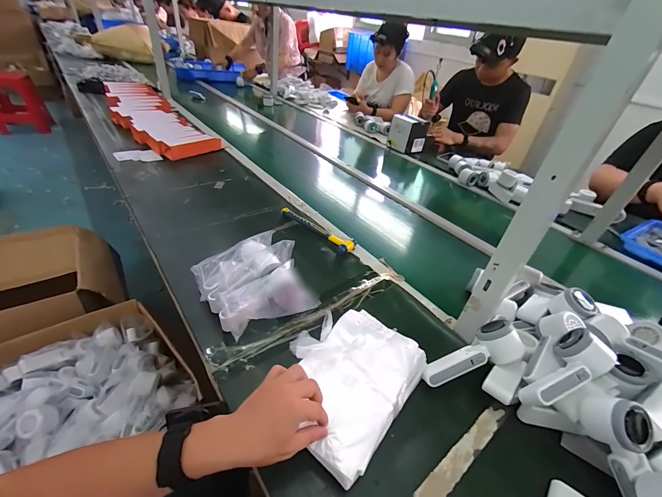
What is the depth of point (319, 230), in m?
0.808
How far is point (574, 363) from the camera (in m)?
0.419
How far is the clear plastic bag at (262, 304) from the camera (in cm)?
57.0
